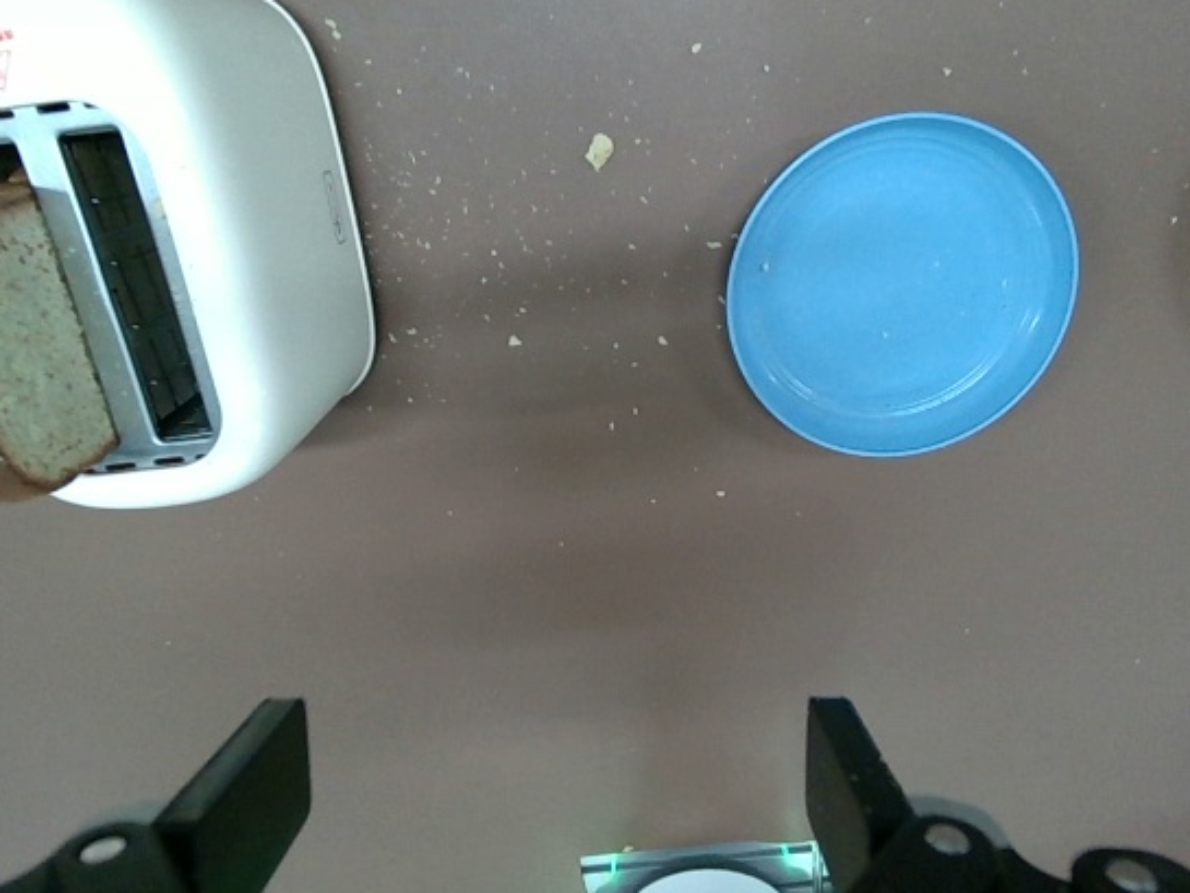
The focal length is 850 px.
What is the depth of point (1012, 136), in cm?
46.9
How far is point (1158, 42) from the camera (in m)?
0.45
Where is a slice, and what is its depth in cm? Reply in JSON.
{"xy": [7, 402], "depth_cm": 29.8}
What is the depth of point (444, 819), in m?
0.65
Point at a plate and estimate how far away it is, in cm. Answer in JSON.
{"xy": [905, 267], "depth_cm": 49.0}
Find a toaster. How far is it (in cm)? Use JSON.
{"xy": [158, 101], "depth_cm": 31.3}
